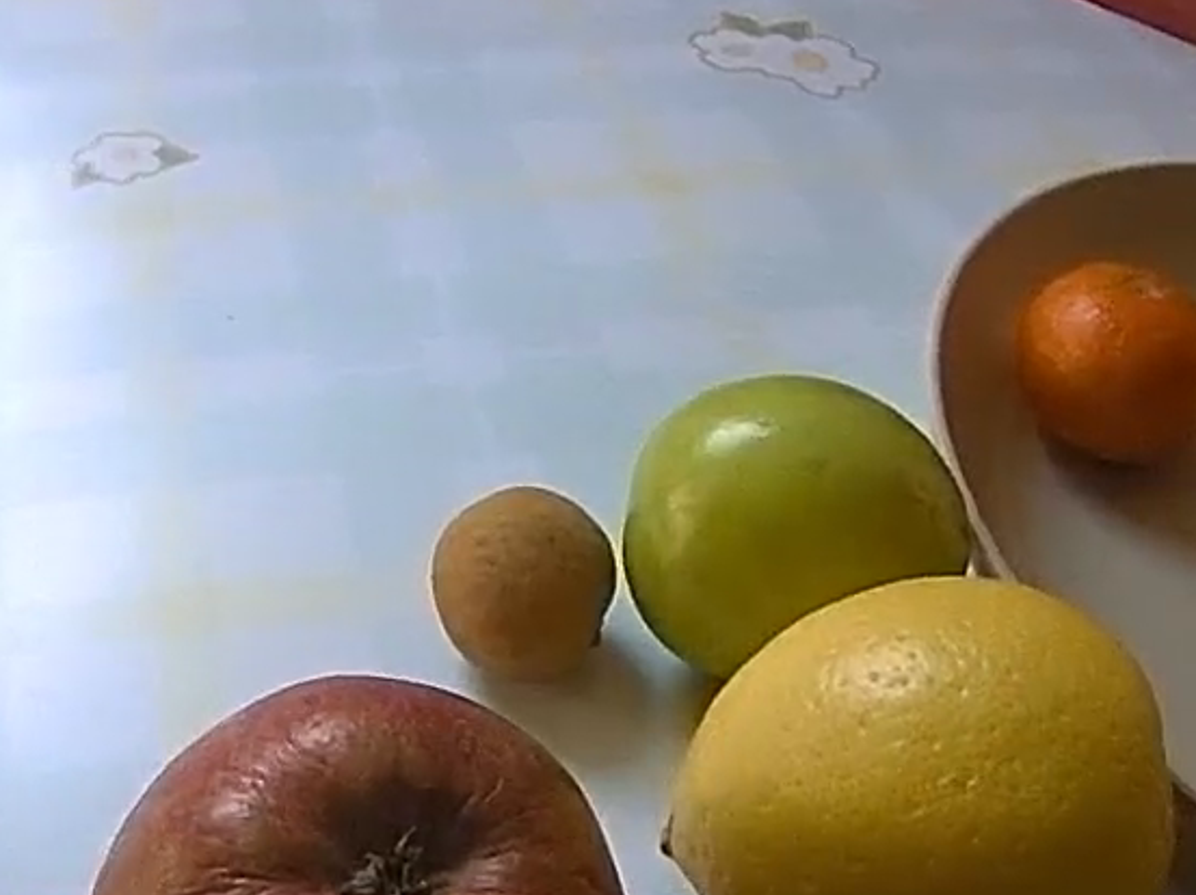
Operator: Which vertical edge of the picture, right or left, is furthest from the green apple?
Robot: Left
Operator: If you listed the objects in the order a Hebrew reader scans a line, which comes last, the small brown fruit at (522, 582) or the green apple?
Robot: The small brown fruit
